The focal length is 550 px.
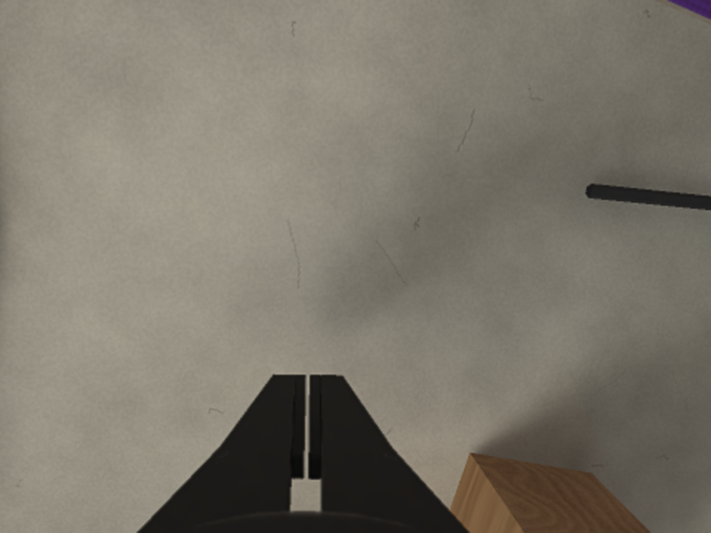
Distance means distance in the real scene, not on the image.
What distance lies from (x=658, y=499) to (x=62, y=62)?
0.208m

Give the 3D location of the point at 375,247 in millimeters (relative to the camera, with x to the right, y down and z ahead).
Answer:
(5, -5, 142)

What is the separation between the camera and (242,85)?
12.6 centimetres

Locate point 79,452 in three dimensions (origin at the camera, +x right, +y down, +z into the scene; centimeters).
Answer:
(-7.2, 4.8, 14.0)

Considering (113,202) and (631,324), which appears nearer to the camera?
(113,202)

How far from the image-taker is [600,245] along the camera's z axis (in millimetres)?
153

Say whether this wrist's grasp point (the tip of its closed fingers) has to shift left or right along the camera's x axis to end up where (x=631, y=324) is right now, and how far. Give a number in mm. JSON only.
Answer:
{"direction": "right", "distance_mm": 89}

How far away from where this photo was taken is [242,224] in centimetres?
13.4

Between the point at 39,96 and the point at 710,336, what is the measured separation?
0.621ft

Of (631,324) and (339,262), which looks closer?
(339,262)

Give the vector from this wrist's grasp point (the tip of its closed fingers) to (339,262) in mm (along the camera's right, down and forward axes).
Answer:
(7, -28, 13)

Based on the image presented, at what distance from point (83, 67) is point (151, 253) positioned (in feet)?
0.145

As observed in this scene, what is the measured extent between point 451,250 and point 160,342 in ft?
0.256

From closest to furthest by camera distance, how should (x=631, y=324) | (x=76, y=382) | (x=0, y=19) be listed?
(x=0, y=19) → (x=76, y=382) → (x=631, y=324)

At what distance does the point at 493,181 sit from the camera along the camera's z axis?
0.470 feet

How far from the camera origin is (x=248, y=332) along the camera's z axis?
141 mm

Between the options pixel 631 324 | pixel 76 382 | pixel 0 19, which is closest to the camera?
pixel 0 19

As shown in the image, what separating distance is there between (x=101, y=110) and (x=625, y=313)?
147 millimetres

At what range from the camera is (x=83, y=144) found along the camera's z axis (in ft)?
0.401

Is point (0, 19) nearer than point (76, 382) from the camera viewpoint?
Yes

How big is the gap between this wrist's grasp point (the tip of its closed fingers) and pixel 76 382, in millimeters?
60

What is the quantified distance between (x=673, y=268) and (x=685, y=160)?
1.17 inches

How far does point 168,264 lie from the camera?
133 mm

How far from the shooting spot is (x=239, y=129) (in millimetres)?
128

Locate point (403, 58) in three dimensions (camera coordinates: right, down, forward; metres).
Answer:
(0.011, -0.049, 0.131)

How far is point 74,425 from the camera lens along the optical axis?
13.8cm
